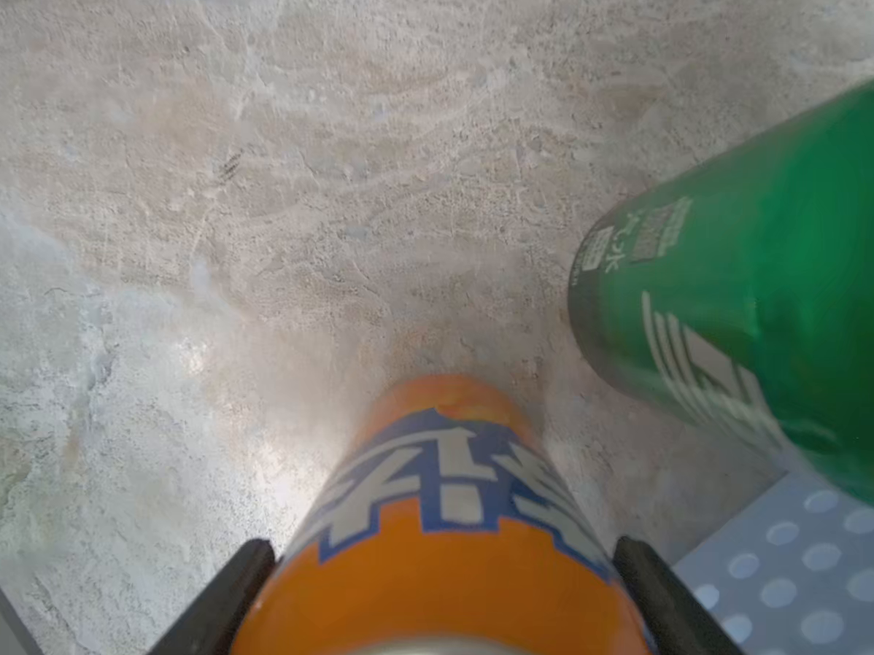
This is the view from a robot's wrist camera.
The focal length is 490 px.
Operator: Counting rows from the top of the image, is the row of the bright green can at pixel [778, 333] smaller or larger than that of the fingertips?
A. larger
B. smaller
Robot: B
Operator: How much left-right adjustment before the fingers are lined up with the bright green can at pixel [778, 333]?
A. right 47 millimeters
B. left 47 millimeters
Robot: A
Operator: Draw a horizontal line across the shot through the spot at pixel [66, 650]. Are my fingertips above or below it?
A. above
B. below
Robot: A
